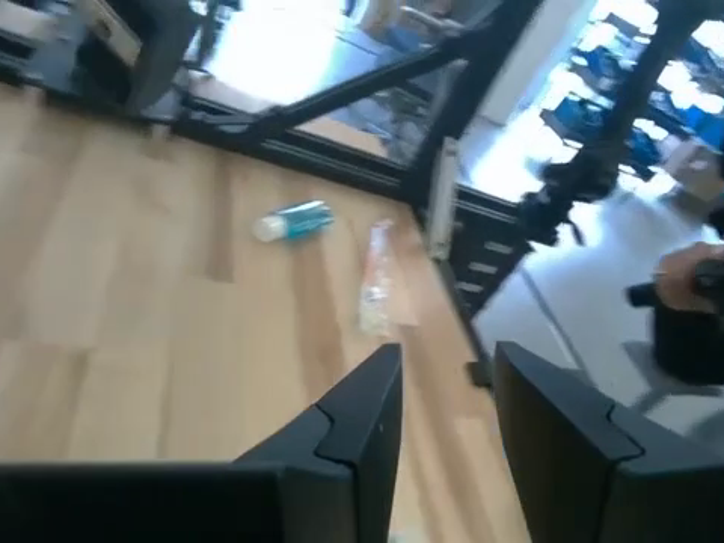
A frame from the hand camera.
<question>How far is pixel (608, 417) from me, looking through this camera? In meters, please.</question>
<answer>About 0.067 m</answer>
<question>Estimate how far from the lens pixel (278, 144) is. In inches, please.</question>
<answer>About 22.9 in</answer>
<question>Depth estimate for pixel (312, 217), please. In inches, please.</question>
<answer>About 19.7 in</answer>
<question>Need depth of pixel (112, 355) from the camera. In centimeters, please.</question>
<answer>About 32.1 cm</answer>
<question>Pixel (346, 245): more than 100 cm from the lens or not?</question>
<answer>Nope</answer>
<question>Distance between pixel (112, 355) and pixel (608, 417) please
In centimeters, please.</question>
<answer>About 32.0 cm</answer>
